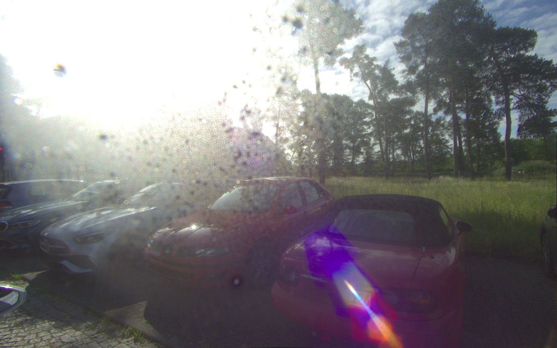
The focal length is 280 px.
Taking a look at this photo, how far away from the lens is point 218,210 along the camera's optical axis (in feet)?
14.6

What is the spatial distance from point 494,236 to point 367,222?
10.1ft

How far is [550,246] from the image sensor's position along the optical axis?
13.5 ft

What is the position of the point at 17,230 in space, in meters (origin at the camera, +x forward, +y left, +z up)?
(5.61, 5.14, -0.98)

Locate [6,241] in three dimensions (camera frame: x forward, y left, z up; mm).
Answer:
(5754, 5505, -1204)

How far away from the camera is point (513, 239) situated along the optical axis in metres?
5.01

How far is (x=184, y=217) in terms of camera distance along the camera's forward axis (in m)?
4.50

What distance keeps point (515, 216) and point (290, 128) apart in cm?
5248

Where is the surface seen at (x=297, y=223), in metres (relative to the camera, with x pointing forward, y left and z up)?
(4.65, -0.30, -0.69)

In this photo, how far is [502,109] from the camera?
34078 mm

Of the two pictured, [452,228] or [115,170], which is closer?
[452,228]

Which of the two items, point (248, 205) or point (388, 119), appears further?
point (388, 119)

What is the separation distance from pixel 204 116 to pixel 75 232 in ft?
29.5

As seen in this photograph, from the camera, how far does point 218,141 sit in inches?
508

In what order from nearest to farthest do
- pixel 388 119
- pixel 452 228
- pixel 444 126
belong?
pixel 452 228 < pixel 444 126 < pixel 388 119

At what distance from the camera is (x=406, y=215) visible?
9.91 ft

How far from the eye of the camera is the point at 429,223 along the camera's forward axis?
273 cm

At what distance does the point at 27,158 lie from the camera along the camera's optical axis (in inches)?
2987

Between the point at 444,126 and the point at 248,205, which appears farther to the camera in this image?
the point at 444,126

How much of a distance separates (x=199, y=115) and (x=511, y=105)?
38.6 m

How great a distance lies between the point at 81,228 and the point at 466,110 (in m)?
54.7

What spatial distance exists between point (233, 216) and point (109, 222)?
2.04 meters

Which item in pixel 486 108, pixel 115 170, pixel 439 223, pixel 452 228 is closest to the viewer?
pixel 439 223
